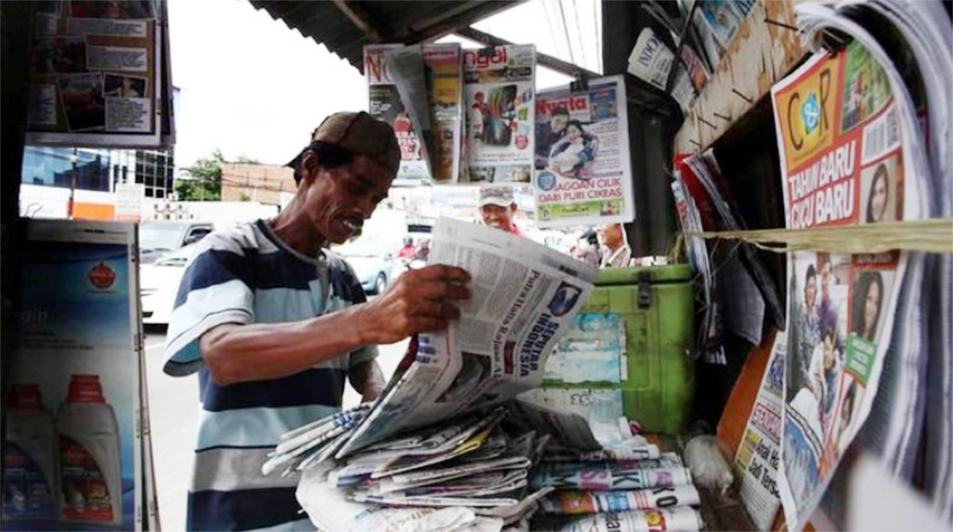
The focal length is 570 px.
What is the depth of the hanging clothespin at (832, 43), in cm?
67.2
